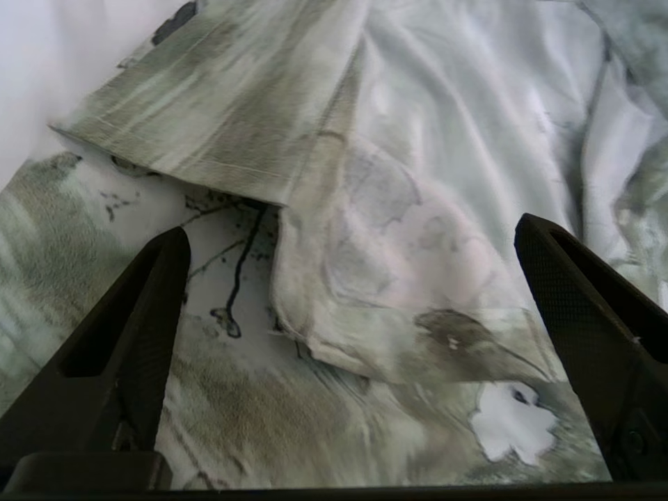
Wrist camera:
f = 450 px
From the lens, the point at (35, 302) is about 10.5 cm away.
Looking through the camera, the point at (46, 343) is about 10.5 cm away.
Weighing the point at (351, 423) against the point at (58, 225) for camera distance, the nearer is the point at (58, 225).
The distance between the camera and the point at (70, 230) comes out to 11.1 cm.
Measured from the camera, the point at (377, 426) is 15.9 cm away.
Seen from the camera, the point at (306, 467) lies at a depth of 14.5 cm.
